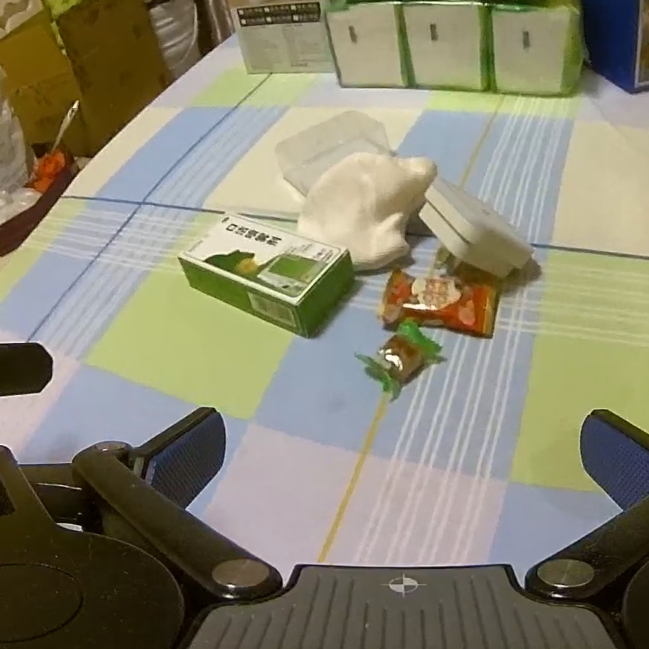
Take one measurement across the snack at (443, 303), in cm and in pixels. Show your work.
Actual size ≈ 7.0 cm
Edge pixels: (383, 298), (496, 309)
Apparent size = √((496 - 383)² + (309 - 298)²) = 114 px
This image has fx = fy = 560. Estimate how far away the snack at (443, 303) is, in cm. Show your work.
Distance = focal length · actual size / apparent size = 560 · 7.0 / 114 = 34.4 cm
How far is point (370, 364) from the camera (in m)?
0.311
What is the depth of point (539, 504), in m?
0.250
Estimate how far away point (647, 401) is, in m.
0.281
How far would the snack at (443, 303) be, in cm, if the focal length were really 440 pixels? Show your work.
Distance = focal length · actual size / apparent size = 440 · 7.0 / 114 = 27.0 cm
